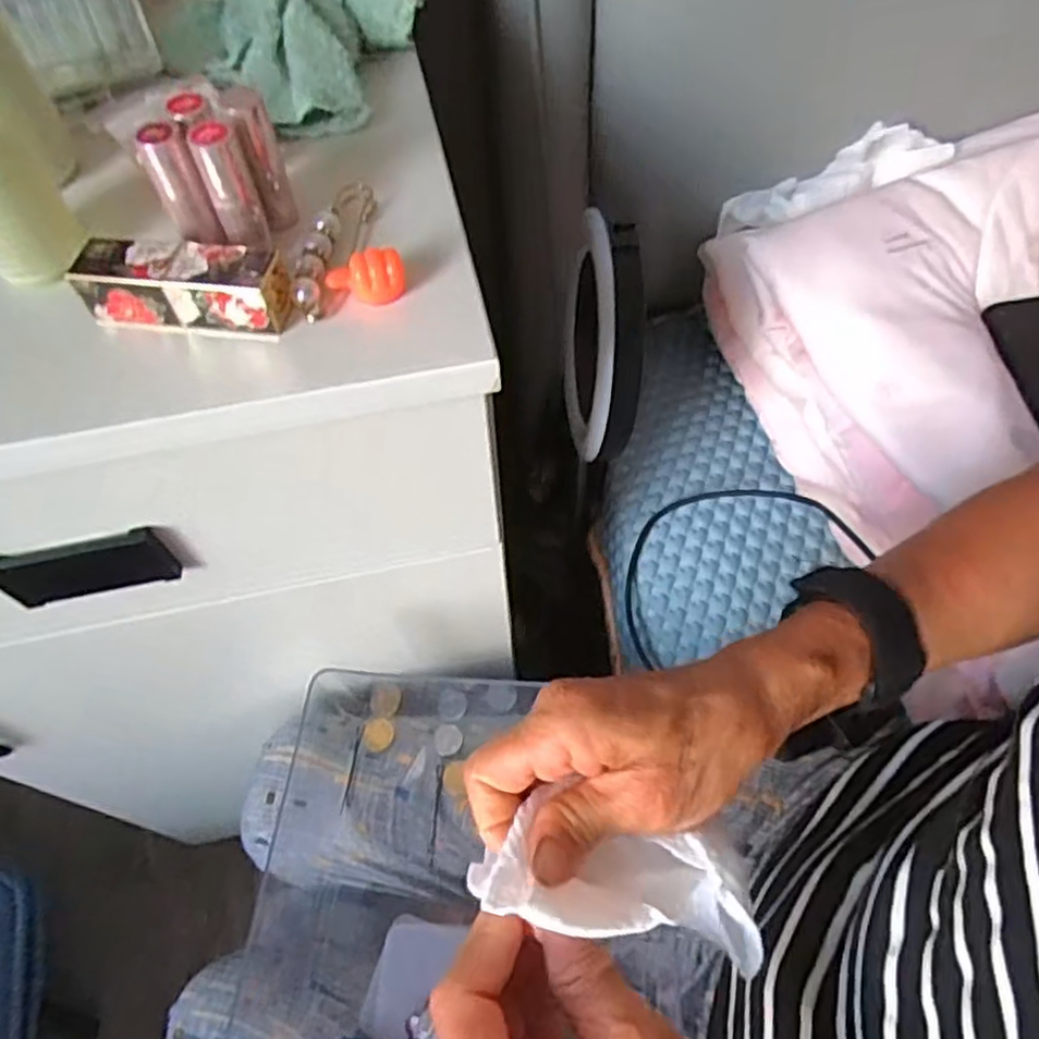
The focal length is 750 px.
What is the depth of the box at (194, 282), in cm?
28.1
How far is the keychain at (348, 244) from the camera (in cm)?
29.8
